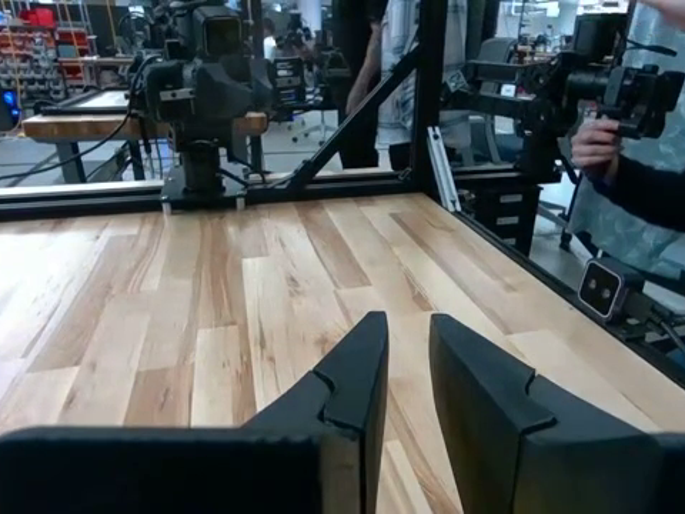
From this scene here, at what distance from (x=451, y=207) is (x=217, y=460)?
0.723 m

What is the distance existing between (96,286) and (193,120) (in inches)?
8.48

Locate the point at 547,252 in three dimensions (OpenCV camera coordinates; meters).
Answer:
(1.052, -0.026, 2.307)

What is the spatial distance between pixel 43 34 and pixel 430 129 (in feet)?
13.715

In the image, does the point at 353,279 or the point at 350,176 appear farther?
the point at 350,176

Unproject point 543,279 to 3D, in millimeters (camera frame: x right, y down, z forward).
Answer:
(227, 25, 507)

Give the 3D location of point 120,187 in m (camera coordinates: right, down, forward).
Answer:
(-0.358, -0.112, 0.769)

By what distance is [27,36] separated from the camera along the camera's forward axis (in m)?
3.751

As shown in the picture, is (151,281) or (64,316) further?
(151,281)

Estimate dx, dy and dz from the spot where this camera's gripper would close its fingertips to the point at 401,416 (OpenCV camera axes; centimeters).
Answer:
(2.5, 9.2, 21.5)

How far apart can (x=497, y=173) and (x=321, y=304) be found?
51.8cm

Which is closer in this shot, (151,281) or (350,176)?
(151,281)

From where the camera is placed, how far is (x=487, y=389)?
0.223 feet

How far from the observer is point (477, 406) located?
0.072 m

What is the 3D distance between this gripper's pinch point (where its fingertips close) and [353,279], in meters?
0.408

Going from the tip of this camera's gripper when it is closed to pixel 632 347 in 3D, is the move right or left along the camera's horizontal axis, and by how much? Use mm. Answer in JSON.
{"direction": "right", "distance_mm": 237}

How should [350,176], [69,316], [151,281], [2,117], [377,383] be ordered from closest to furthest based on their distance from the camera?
[377,383] → [69,316] → [151,281] → [350,176] → [2,117]

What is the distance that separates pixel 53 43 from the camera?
3758mm

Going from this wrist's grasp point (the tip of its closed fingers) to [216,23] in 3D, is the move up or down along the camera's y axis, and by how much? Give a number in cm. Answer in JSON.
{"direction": "up", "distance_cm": 28.6}

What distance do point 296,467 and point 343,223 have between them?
2.130ft

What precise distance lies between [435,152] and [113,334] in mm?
538

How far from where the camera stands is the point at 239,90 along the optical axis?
0.520 m

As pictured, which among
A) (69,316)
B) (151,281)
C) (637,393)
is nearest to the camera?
(637,393)

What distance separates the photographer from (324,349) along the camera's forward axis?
1.308 feet

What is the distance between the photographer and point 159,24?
59.0cm

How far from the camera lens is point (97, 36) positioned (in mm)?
3757

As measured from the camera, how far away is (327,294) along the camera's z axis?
0.486 m
